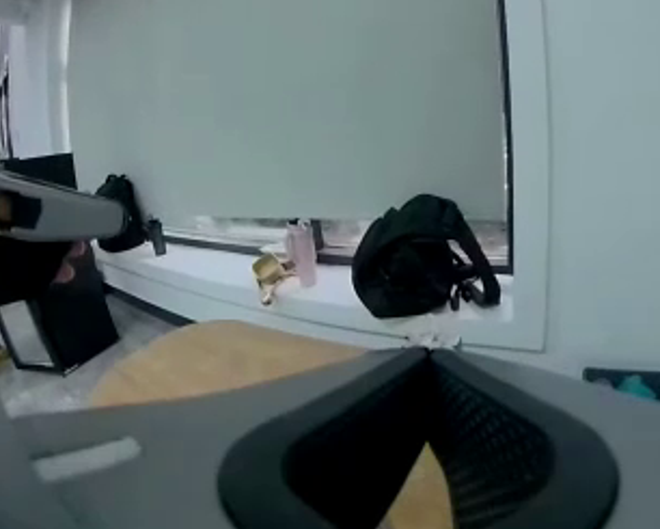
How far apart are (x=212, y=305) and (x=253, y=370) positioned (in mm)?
934

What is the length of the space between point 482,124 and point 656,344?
2.857 feet

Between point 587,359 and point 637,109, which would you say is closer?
point 637,109

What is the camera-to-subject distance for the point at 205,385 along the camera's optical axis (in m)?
0.79

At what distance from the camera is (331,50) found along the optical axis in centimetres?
104.4

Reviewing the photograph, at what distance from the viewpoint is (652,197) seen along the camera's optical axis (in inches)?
20.11

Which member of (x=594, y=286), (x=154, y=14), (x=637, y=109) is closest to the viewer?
(x=637, y=109)

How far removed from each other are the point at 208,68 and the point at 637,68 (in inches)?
66.42

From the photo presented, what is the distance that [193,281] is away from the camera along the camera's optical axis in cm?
168.7

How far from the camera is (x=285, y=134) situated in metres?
1.29

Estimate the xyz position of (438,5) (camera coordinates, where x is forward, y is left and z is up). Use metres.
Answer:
(0.788, -0.303, 0.823)

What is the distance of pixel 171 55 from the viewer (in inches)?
59.80

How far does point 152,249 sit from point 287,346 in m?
1.66

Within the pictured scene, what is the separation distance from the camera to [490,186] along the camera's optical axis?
95.1 centimetres

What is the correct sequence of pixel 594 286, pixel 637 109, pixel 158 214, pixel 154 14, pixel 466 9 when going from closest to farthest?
1. pixel 637 109
2. pixel 594 286
3. pixel 466 9
4. pixel 154 14
5. pixel 158 214

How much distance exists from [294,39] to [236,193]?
757 mm

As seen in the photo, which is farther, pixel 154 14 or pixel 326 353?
pixel 154 14

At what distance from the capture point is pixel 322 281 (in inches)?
53.76

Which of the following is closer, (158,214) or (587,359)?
(587,359)

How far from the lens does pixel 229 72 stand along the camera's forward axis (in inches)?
52.51

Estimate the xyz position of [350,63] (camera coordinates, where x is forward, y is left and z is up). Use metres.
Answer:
(1.027, -0.040, 0.705)

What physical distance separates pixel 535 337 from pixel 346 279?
0.75m

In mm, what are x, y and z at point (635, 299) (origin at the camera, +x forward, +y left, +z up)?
(623, -778, -137)
